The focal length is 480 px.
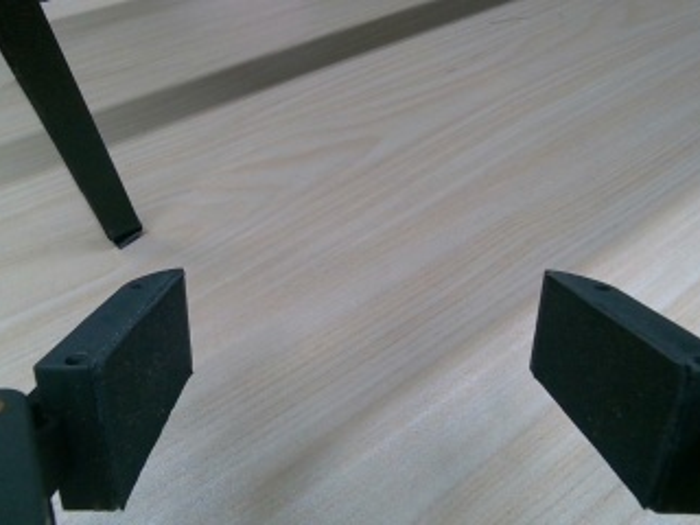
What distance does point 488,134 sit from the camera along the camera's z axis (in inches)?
12.01

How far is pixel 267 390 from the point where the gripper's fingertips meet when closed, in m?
0.084

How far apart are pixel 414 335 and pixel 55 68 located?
0.564 feet

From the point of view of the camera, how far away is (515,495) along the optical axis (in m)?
0.154

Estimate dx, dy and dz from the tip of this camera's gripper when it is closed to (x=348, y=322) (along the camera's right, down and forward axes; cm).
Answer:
(-0.4, 1.8, 8.8)

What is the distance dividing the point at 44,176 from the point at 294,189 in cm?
15.5

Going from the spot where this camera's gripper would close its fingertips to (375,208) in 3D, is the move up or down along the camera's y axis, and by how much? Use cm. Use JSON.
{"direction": "up", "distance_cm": 3.6}

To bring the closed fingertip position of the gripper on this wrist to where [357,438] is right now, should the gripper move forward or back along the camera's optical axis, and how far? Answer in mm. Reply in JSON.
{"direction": "forward", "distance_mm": 53}

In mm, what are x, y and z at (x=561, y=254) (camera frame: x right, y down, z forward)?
(100, -4, 231)

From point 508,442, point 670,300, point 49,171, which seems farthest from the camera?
point 49,171

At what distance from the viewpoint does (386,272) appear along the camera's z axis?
0.730 ft

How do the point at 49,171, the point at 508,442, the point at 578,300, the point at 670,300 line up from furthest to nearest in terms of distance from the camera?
1. the point at 49,171
2. the point at 670,300
3. the point at 508,442
4. the point at 578,300

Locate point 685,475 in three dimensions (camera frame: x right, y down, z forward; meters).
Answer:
(0.049, 0.031, 0.072)

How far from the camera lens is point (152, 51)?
1.336 feet

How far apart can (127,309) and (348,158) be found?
220 millimetres

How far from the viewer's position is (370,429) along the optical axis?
0.169 m

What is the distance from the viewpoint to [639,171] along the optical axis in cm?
27.7

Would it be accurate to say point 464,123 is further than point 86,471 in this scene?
Yes

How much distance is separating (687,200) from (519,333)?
0.456 feet

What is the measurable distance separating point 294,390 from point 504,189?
6.42 inches

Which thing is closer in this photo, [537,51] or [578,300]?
[578,300]

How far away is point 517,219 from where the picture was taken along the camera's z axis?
0.817ft

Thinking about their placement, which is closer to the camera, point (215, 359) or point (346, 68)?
point (215, 359)

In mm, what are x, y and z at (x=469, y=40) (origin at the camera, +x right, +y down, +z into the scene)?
(100, -188, 408)

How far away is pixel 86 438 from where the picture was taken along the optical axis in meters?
0.066

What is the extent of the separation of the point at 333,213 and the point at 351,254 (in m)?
0.032

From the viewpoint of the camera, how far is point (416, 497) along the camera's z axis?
6.03 inches
